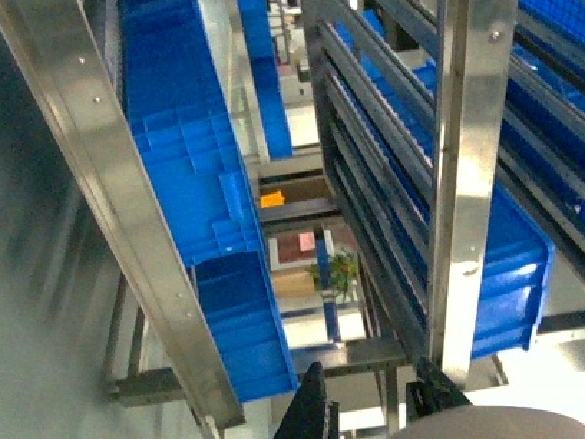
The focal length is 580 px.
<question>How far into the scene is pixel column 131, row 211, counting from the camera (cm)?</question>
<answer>I'd estimate 88.7 centimeters.</answer>
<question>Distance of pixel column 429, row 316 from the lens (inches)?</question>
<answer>47.1 inches from the camera.</answer>
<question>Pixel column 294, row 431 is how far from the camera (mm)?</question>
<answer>Close to 92 millimeters.</answer>
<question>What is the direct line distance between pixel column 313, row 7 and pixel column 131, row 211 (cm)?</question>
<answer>approx 99.1 centimeters</answer>
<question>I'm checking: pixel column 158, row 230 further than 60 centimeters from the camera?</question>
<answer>Yes</answer>
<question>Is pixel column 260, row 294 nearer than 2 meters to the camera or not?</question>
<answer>Yes</answer>
